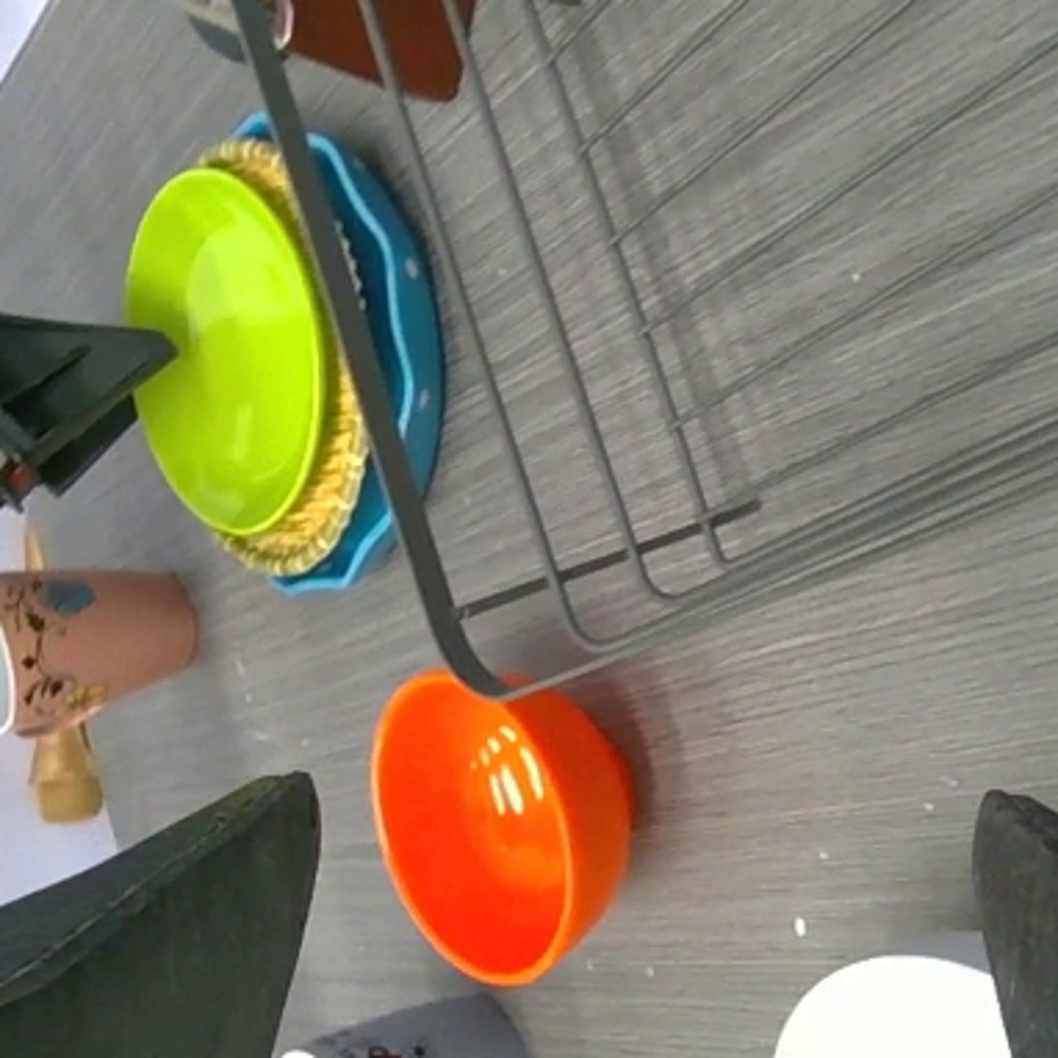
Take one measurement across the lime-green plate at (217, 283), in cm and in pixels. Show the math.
Actual span ≈ 15.0 cm
Opposite edges: (206, 171), (253, 533)
Span in the image = √((253 − 206)² + (533 − 171)²) = 365 px
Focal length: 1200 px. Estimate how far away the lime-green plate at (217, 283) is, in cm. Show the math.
Distance = focal length × actual span / span in the image = 1200 × 15.0 / 365 = 49.3 cm
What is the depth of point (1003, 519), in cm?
31.7
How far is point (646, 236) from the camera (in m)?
0.383
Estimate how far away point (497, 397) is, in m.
0.438
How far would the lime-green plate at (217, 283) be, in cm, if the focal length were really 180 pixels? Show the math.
Distance = focal length × actual span / span in the image = 180 × 15.0 / 365 = 7.4 cm
